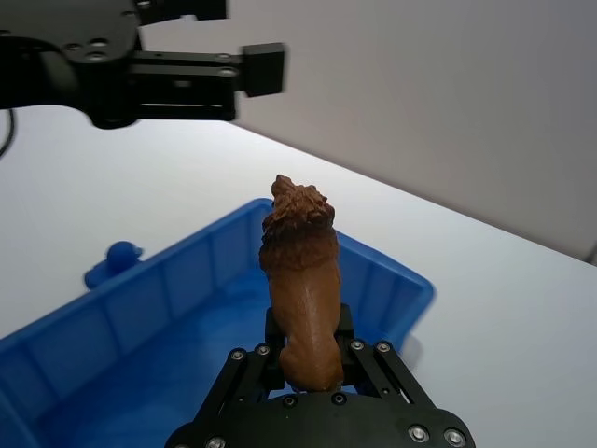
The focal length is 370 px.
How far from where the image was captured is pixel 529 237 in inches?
17.78

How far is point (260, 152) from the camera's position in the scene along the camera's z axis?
0.57 meters

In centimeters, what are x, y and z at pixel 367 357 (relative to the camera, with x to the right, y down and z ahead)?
(2.6, 5.0, 13.8)

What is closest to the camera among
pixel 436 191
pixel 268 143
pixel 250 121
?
pixel 436 191

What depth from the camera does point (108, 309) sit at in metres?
0.26

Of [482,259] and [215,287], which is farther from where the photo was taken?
[482,259]

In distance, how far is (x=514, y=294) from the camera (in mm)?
363

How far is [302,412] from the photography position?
10.5cm

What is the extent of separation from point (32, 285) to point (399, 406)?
38.1 centimetres

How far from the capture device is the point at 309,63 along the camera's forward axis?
0.53m

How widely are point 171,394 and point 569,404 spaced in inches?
11.96

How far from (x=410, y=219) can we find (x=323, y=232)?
333mm

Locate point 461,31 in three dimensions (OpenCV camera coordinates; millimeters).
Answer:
(179, -211, 398)

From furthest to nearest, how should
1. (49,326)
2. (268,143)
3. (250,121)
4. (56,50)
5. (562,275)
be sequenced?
(250,121) → (268,143) → (562,275) → (49,326) → (56,50)

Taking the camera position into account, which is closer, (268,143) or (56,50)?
(56,50)

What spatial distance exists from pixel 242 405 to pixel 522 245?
41.5 centimetres

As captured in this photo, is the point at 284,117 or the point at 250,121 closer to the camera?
the point at 284,117

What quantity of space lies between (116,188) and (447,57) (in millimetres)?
436

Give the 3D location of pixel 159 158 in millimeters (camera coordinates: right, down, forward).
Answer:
(-201, -96, 534)

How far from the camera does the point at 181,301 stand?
1.031 feet

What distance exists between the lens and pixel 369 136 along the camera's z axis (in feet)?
1.72

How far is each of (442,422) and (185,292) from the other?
0.25m

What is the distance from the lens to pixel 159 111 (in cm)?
13.8
